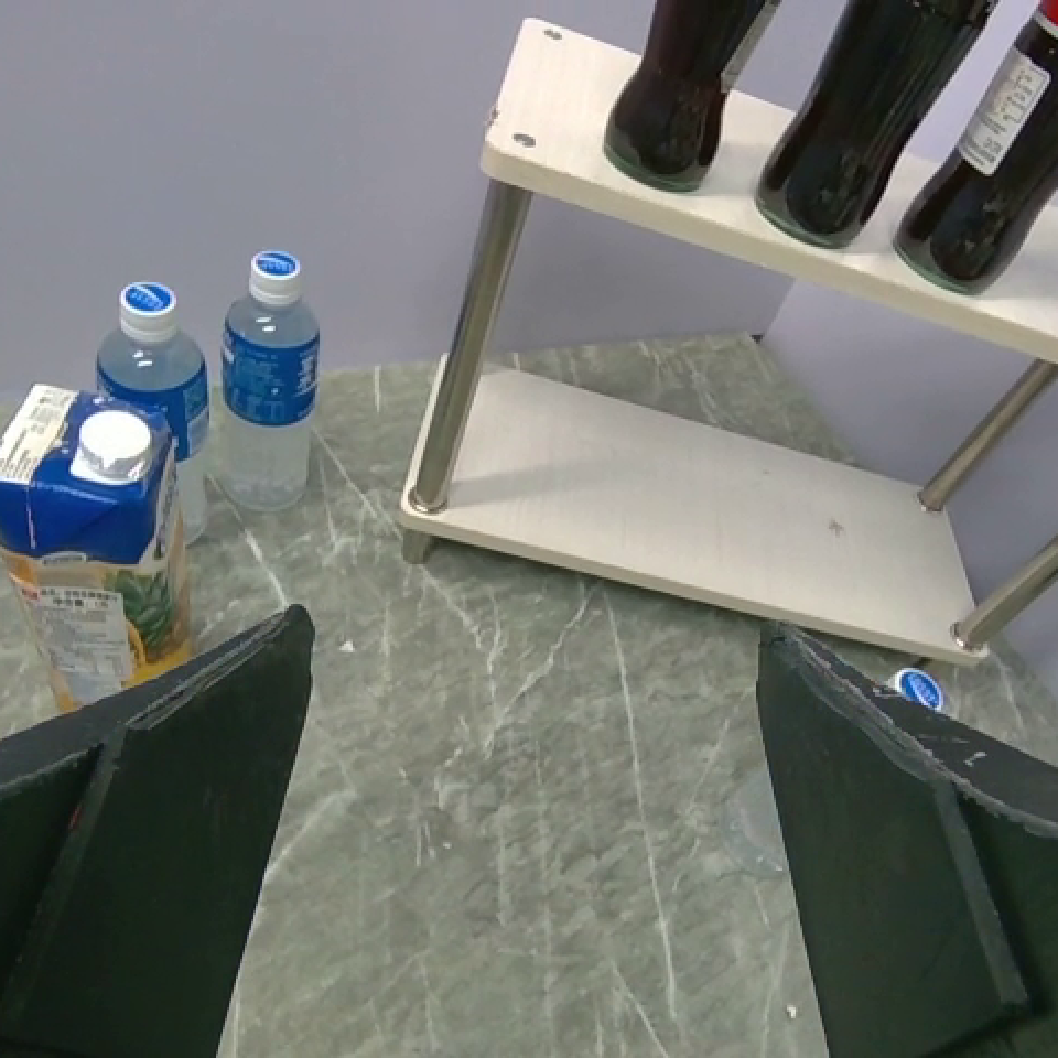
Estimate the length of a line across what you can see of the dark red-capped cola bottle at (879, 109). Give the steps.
Actual span ≈ 5.5 cm
Endpoints: (819, 74), (914, 130)
Apparent span = √((914 - 819)² + (130 - 74)²) = 110 px
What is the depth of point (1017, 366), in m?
0.814
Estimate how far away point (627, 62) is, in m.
0.547
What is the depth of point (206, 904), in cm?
10.8
